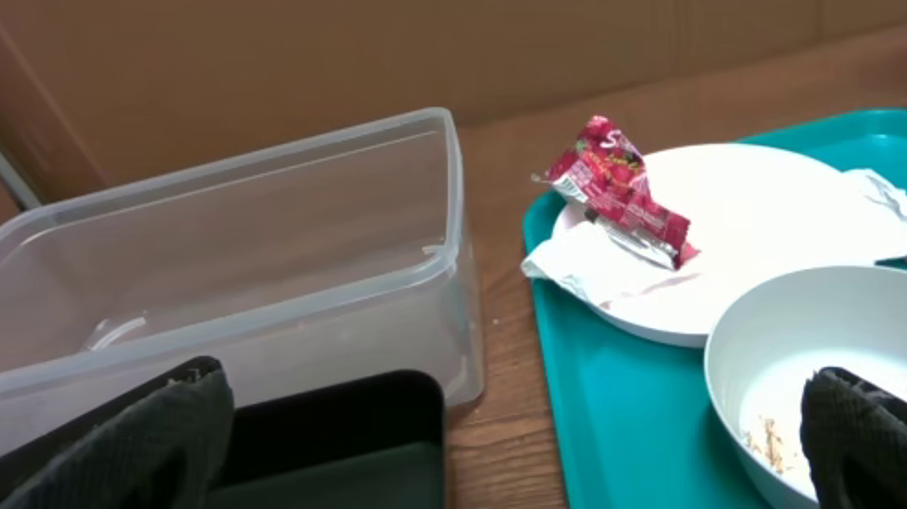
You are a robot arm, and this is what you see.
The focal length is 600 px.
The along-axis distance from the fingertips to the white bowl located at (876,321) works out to 13 cm.
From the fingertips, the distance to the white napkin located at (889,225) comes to 28 cm.
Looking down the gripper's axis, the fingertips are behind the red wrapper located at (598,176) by 28 cm.
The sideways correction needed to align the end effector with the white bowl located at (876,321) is 16 cm to the right.
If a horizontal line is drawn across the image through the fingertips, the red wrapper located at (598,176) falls above it.
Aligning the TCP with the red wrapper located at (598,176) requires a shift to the right.
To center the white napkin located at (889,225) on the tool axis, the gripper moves 19 cm to the right and 8 cm down.
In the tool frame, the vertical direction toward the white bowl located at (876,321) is down.
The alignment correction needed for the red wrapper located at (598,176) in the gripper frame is 5 cm to the right and 10 cm down.
